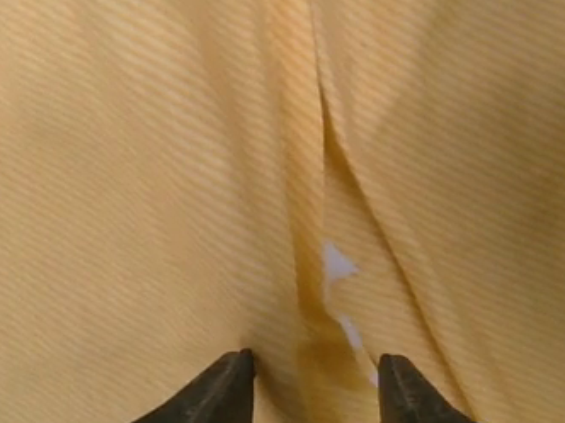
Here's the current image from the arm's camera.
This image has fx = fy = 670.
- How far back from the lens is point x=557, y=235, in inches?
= 6.5
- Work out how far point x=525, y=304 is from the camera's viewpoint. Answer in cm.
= 16.8
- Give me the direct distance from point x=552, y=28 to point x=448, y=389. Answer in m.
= 0.095
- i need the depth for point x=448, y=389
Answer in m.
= 0.173
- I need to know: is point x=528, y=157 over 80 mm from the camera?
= yes
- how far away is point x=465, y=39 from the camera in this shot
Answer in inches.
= 6.4
